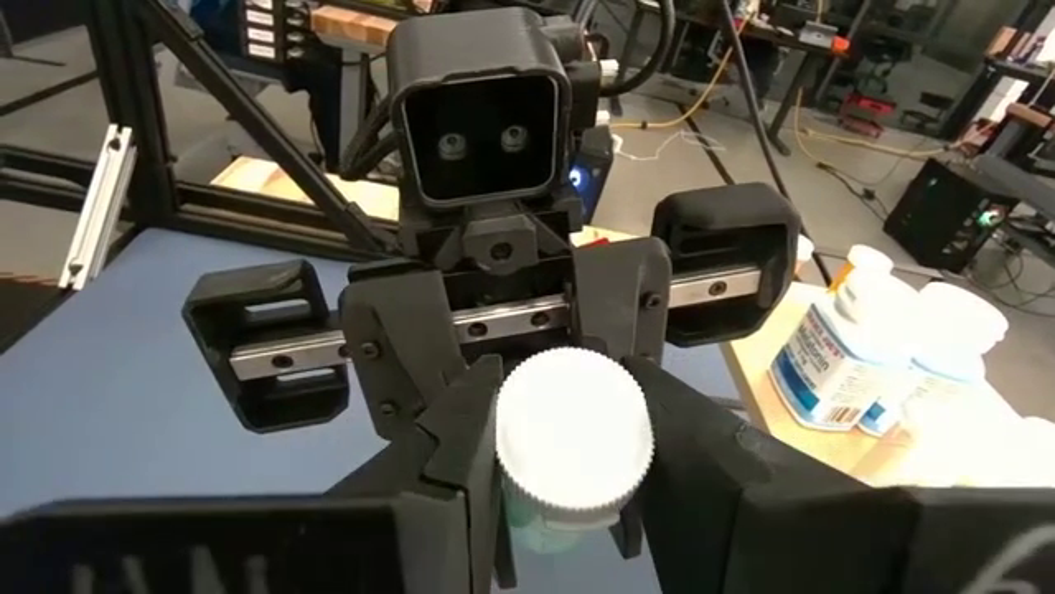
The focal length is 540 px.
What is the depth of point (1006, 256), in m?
3.124
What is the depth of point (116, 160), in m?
0.493
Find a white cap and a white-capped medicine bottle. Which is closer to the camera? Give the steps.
White cap: at (572, 446), depth: about 8.2 cm
White-capped medicine bottle: at (841, 365), depth: about 27.3 cm
Comparison: 8.2 < 27.3
Closer to the camera: white cap
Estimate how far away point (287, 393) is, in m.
0.181
